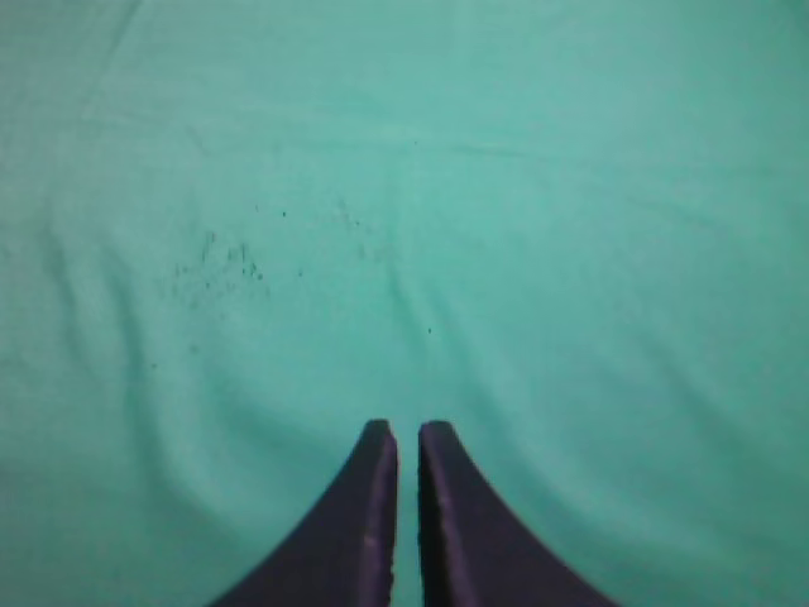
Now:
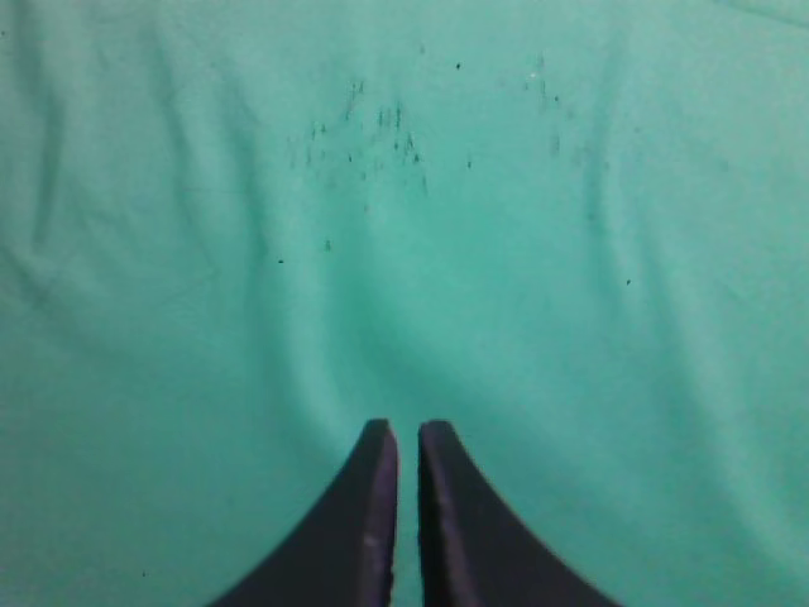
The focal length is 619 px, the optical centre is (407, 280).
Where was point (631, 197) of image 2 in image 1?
[420, 275]
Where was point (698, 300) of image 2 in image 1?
[481, 333]
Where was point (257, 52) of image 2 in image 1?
[131, 227]
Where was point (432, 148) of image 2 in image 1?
[271, 267]
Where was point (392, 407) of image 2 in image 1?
[256, 461]
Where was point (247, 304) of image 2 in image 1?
[126, 406]
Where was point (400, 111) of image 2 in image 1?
[244, 248]
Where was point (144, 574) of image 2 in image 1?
out of view
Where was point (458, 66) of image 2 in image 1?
[284, 214]
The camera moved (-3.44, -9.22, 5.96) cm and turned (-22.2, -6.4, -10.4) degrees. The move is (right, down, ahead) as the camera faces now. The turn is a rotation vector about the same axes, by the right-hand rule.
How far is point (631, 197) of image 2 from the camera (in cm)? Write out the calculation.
Same point in image 1: (420, 275)
Lens distortion: small
With the camera's turn undone = (420, 275) rotated by (22.2, 6.4, 10.4) degrees = (518, 31)
Shift in y = 31 - 197 = -166 px
Pixels from centre = 31 - 280 = -249 px
Depth = (focal length * move down - pixels from centre * move ahead) / shift = (619 * (-9.22) - (-249) * 5.96) / (-166) = (-5707.18 - (-1484.04)) / (-166) = -4223.14 / (-166) = 25.4 cm
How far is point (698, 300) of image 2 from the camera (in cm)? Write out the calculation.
Same point in image 1: (481, 333)
Lens distortion: small
With the camera's turn undone = (481, 333) rotated by (22.2, 6.4, 10.4) degrees = (569, 107)
Shift in y = 107 - 300 = -193 px
Pixels from centre = 107 - 280 = -173 px
Depth = (focal length * move down - pixels from centre * move ahead) / shift = (619 * (-9.22) - (-173) * 5.96) / (-193) = (-5707.18 - (-1031.08)) / (-193) = -4676.1 / (-193) = 24.2 cm
